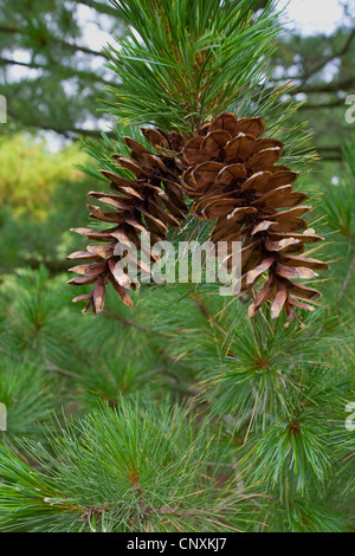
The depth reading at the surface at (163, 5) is 464mm.
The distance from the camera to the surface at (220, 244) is 470mm.
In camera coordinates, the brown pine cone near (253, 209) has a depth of 445mm.
